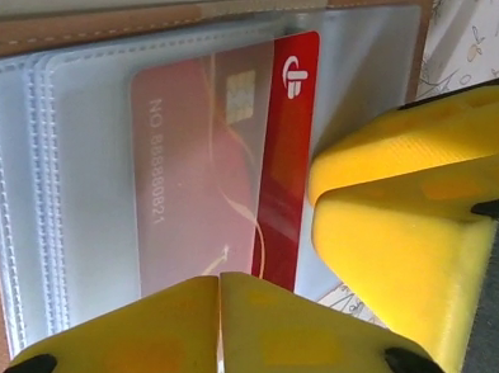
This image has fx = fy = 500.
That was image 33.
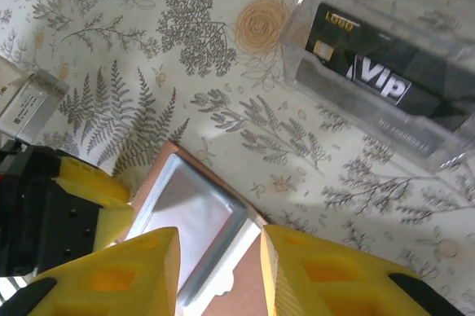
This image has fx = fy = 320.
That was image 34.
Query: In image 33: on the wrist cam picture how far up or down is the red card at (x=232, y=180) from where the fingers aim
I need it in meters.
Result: up 0.008
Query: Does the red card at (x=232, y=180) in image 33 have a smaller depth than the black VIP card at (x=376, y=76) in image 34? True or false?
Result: true
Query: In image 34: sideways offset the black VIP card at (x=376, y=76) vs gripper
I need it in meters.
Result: right 0.081
